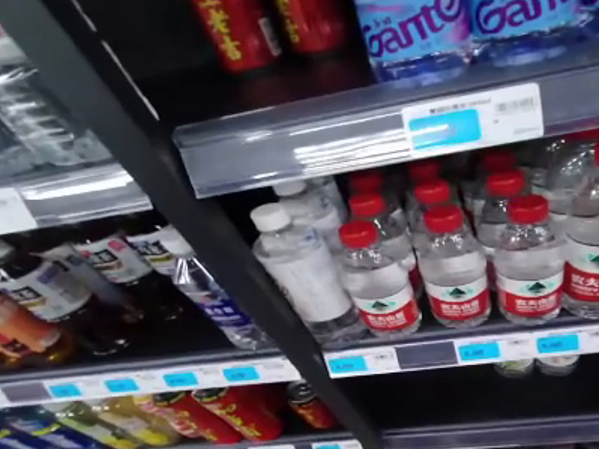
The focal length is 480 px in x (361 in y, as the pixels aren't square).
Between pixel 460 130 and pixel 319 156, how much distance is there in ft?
0.295

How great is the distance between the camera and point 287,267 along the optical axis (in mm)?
423

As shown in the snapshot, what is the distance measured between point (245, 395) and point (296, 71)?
557 millimetres

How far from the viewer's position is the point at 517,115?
0.292 m

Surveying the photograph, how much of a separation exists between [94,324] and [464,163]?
50.7cm

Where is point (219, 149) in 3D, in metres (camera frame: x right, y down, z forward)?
(-0.049, -0.060, 0.348)

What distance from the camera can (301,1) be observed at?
49.5cm

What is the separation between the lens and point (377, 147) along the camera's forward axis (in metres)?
0.320

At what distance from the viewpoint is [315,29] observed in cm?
50.5

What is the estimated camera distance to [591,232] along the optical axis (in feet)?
1.417

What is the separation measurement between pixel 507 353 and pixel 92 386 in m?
0.497

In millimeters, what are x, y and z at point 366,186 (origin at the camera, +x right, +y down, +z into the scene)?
(72, -49, 517)

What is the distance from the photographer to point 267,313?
0.438 metres

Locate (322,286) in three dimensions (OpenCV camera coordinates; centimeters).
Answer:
(2.0, 7.5, 43.1)

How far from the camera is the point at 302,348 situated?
477 millimetres

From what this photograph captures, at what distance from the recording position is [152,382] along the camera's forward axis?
56.1 cm
